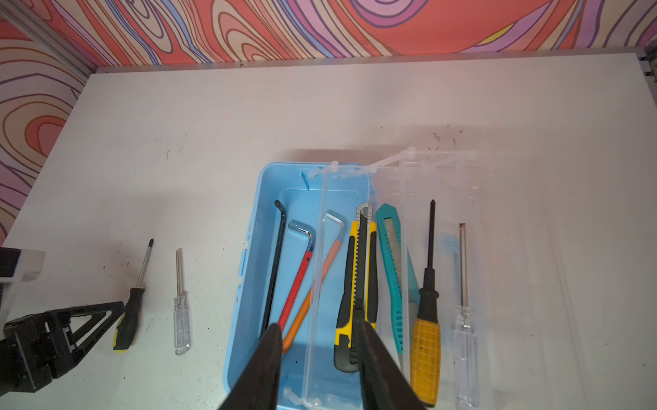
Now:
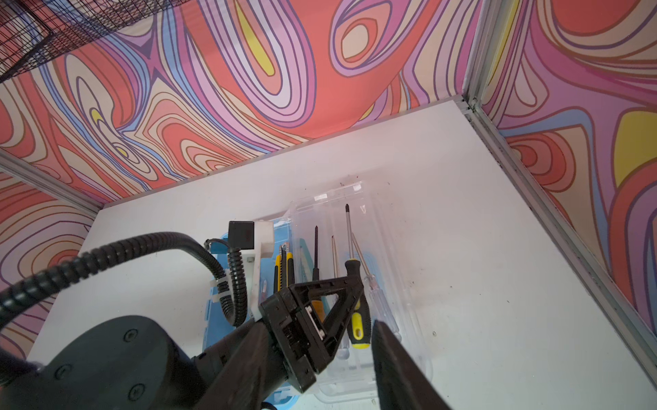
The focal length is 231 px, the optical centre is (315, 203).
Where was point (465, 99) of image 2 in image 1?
[648, 58]
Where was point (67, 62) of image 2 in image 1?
out of view
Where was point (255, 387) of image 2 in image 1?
on the gripper
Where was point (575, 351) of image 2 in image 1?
out of view
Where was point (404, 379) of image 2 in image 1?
on the gripper
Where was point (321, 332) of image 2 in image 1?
moved
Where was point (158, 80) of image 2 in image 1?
out of view
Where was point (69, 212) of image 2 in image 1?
[49, 64]
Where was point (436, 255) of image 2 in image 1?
[554, 274]
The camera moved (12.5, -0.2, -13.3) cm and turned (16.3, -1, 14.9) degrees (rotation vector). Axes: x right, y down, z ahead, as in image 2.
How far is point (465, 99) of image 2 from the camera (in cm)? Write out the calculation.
In image 1: (648, 58)
Lens distortion: small, but non-square pixels can throw off triangulation
Depth ≈ 58.3 cm
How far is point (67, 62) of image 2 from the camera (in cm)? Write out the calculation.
In image 1: out of view, so can't triangulate
Depth ≈ 48.6 cm
